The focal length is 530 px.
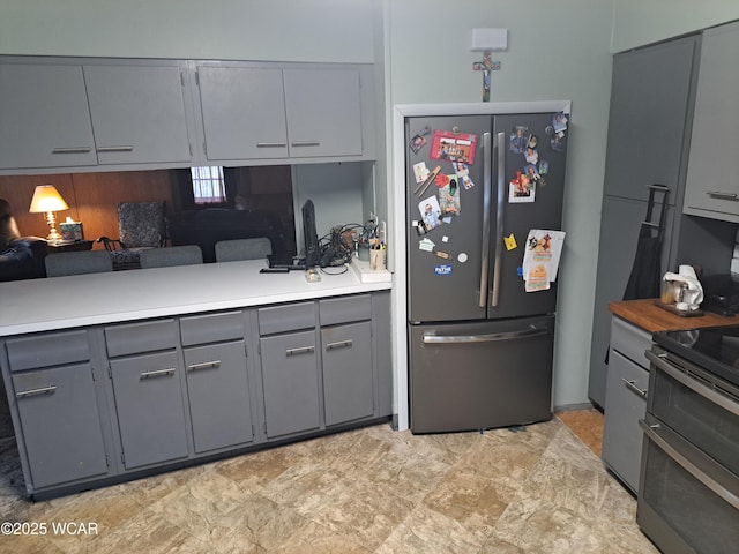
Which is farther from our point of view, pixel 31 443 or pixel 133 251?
pixel 133 251

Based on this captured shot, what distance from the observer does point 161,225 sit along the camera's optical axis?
3.32m

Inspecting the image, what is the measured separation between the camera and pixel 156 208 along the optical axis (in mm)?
3246

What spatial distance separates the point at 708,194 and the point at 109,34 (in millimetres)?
2868

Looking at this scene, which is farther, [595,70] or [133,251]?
[133,251]

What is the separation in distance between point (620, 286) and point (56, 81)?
3.09 metres

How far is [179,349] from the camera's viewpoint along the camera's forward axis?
8.59ft

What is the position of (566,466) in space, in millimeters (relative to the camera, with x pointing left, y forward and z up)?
(-1016, 2744, -980)

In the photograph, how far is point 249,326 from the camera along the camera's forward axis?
2711mm

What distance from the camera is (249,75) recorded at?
282 centimetres

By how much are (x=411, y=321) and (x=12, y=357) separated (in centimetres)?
190

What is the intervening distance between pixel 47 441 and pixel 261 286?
123 centimetres

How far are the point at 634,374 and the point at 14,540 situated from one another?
283 centimetres

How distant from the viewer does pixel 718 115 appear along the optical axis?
218cm

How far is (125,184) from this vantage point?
315cm

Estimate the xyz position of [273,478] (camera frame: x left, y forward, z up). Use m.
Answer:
(0.49, 2.72, -1.03)

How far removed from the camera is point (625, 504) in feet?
8.05

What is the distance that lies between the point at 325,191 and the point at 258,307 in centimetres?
111

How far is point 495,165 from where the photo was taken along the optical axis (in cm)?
265

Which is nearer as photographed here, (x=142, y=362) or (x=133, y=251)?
(x=142, y=362)

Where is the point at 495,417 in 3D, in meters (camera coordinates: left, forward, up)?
(-0.72, 3.05, -0.80)
